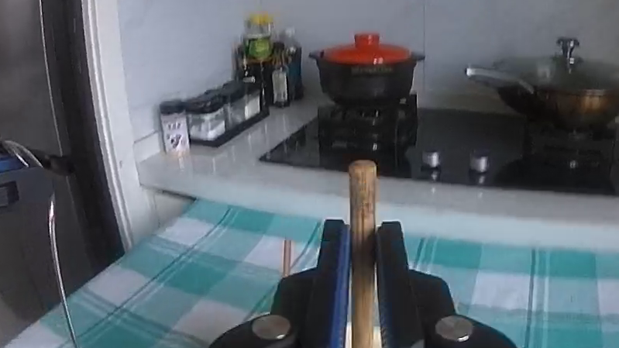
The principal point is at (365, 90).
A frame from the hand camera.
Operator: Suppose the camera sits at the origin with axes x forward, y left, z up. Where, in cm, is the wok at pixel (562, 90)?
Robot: (77.9, -35.5, 2.9)
